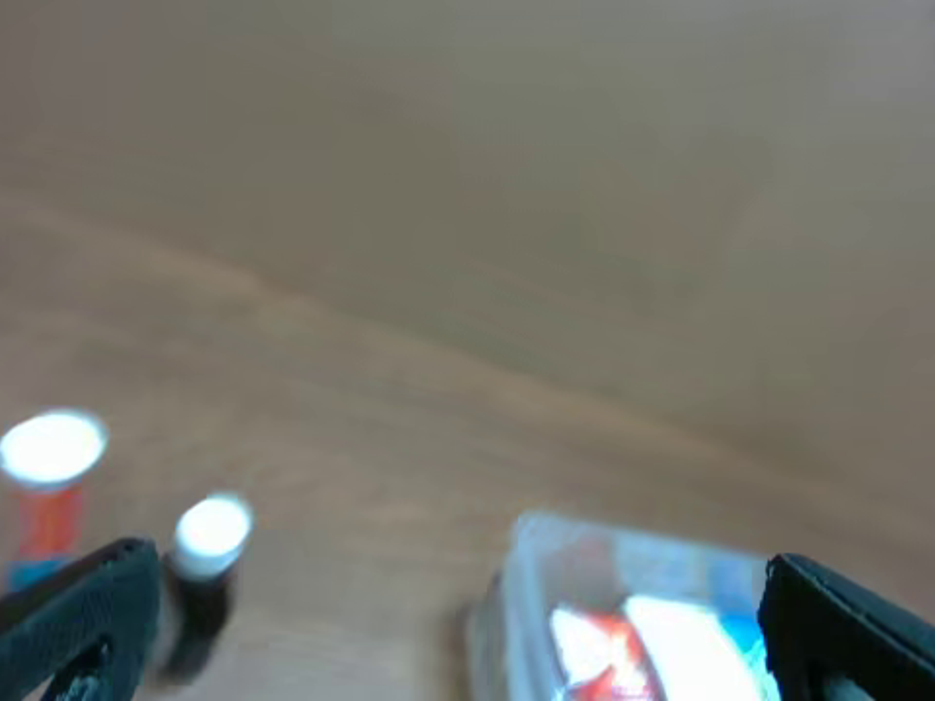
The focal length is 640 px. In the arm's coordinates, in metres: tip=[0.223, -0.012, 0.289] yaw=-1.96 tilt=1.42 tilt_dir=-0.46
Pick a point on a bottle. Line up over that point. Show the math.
Bottle: at (215, 524)
Going straight down, the gripper lands: below the image
Gap right in the image ~ -0.038 m
Gap up in the image ~ 0.139 m
Image right, in the arm's axes = (cos(yaw), sin(yaw)) = (cos(-1.96), sin(-1.96)) = (-0.379, -0.925)
Image up, in the arm's axes = (-sin(yaw), cos(yaw)) = (0.925, -0.379)
Move = gap right * image right + gap up * image up = -0.038 * (-0.379, -0.925) + 0.139 * (0.925, -0.379) = (0.143, -0.018) m
Target = tip + move = (0.223, -0.012) + (0.143, -0.018) = (0.366, -0.030) m
Length of the move = sqrt(0.143**2 + (-0.018)**2) = 0.144 m
Lined up already (within 0.02 m)? 0.144 >= 0.02, so no
